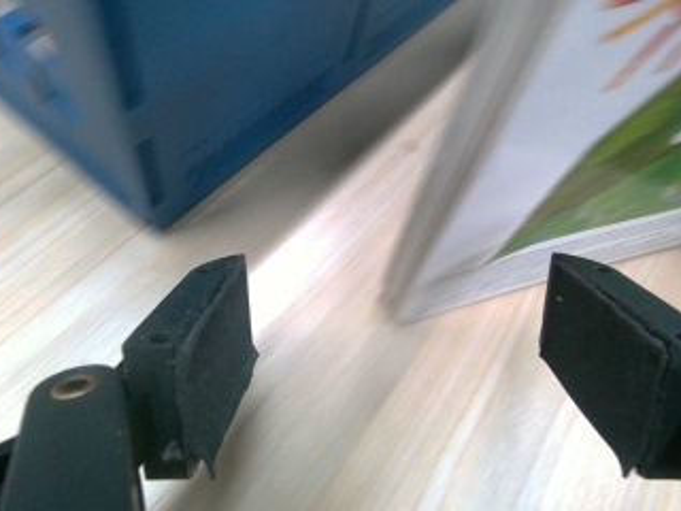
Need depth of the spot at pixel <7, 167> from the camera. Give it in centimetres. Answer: Estimated at 13.4 cm.
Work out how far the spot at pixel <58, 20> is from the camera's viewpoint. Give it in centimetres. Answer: Roughly 7.8 cm.
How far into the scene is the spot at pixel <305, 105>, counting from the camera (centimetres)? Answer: Its depth is about 15.5 cm.
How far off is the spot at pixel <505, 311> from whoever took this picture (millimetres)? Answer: 150 mm, roughly.
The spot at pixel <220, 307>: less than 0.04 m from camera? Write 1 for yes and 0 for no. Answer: 0
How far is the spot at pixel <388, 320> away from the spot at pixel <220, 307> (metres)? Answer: Around 0.070 m, point to point.
